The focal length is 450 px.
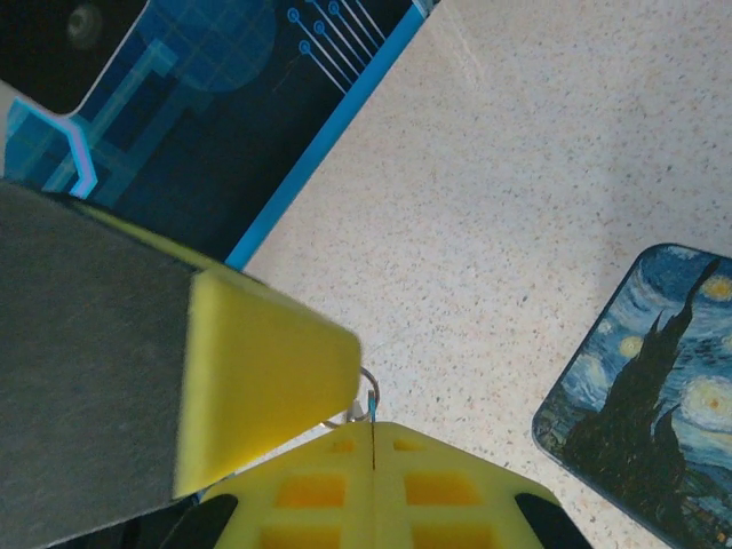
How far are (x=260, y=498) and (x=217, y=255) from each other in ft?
2.217

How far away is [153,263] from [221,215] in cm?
65.1

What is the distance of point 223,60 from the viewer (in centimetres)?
60.5

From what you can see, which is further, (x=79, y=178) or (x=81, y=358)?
(x=79, y=178)

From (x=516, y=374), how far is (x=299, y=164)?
0.505 m

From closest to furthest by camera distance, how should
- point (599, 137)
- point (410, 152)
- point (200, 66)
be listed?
point (599, 137) → point (410, 152) → point (200, 66)

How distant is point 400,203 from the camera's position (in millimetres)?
499

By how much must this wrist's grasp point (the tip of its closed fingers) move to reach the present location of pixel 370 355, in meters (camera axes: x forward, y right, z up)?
(0.329, 0.001, -0.037)

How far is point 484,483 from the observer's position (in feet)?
0.219

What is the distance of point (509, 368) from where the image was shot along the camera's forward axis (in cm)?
33.3

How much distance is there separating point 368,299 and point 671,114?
0.302 m

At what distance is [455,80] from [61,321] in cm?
56.2

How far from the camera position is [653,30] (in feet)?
1.306

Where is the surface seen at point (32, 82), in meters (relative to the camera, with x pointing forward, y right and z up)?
(0.095, -0.071, 0.042)

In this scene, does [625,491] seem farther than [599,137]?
No

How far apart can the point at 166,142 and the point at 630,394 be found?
609 mm

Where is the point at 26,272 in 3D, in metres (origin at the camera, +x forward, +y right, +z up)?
(0.064, -0.049, 0.001)

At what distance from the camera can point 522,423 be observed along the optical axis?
0.309 meters

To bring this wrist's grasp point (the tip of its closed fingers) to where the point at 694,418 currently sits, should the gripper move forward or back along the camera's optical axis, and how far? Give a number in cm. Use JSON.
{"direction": "forward", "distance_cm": 10.0}

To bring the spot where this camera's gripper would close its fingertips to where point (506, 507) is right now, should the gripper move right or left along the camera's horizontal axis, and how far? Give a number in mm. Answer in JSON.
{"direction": "right", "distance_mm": 17}

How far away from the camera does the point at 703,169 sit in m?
0.314

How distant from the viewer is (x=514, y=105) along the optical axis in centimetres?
46.1

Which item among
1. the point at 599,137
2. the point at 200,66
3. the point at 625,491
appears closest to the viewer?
the point at 625,491

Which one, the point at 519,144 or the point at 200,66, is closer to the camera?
the point at 519,144

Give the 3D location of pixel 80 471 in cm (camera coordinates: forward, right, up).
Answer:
(6.5, -4.2, -2.8)

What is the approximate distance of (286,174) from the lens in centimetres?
71.7

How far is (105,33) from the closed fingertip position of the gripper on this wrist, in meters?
0.113
